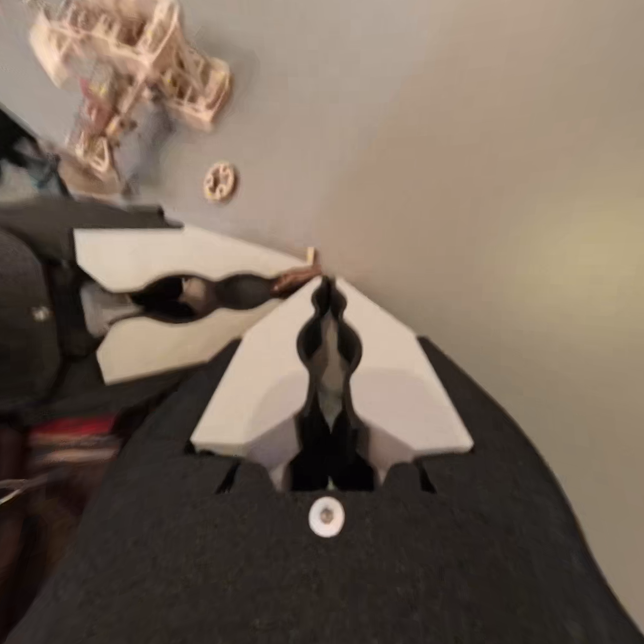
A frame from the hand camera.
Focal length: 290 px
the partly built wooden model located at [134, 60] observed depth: 17cm.
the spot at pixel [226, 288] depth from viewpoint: 18cm.
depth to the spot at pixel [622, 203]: 10cm.
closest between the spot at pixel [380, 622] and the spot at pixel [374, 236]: The spot at pixel [380, 622].
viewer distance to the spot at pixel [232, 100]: 20cm.
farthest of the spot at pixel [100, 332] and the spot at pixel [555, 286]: The spot at pixel [100, 332].
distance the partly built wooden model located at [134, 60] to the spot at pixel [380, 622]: 25cm.
